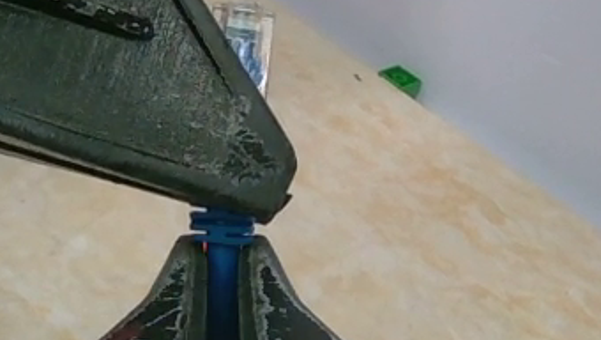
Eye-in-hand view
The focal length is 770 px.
Is the spot at pixel column 389, row 160 farther from the camera than the spot at pixel column 144, row 128, or is it the other way around?
=> spot at pixel column 389, row 160
Is the spot at pixel column 520, row 32 farther from the camera than the spot at pixel column 216, row 163, or is it the other way around?
=> spot at pixel column 520, row 32
What's the camera's distance to the spot at pixel column 85, row 23, in inches? Just the number.
=> 4.7
Camera-to-spot at pixel column 234, row 293 range, in inches? Just the number.
=> 4.9
In this picture, how far from the camera is the spot at pixel column 211, row 275, in inches? Just the number.
=> 4.8
Using depth, how far is the spot at pixel column 234, row 293 from the spot at pixel column 520, row 32, in inches? Just the number.
=> 23.7
Estimate, in the real 3D scene, the distance from the spot at pixel column 85, row 23 to the spot at pixel column 216, row 163. (in inches) Just the number.
=> 1.2
Can you measure the spot at pixel column 211, row 275 to the spot at pixel column 389, row 160, in inches? Just the number.
=> 19.5
